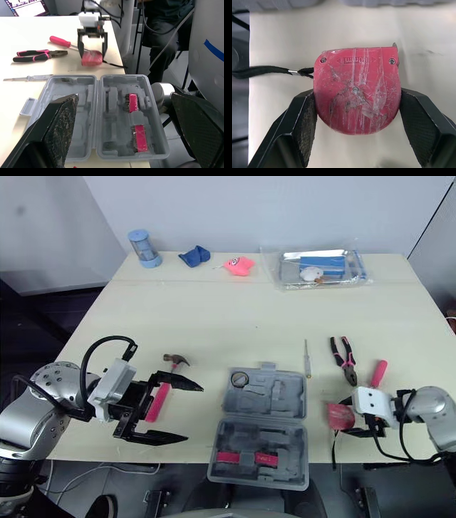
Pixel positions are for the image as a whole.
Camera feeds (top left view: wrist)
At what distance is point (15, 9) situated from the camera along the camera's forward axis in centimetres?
84.5

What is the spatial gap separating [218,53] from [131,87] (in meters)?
0.183

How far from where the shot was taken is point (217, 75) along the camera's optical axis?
7.51 inches

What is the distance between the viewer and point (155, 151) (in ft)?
0.736

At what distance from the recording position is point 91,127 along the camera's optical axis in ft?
0.809

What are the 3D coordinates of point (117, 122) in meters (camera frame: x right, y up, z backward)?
(0.009, -0.074, -0.267)

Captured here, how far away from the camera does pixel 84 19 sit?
0.312 m

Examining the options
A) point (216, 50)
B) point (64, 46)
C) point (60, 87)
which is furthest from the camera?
point (64, 46)

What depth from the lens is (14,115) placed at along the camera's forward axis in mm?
273

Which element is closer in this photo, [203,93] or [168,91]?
[203,93]

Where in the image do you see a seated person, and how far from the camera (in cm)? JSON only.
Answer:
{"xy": [164, 20], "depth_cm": 102.9}

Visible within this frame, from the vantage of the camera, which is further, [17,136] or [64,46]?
[64,46]

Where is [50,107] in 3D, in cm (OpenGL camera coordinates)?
(-3.2, -1.2, -7.0)

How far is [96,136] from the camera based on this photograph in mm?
237

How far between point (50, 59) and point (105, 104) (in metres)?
0.254

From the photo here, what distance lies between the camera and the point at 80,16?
308 millimetres

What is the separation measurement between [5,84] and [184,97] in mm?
408

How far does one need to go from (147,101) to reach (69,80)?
0.193 meters
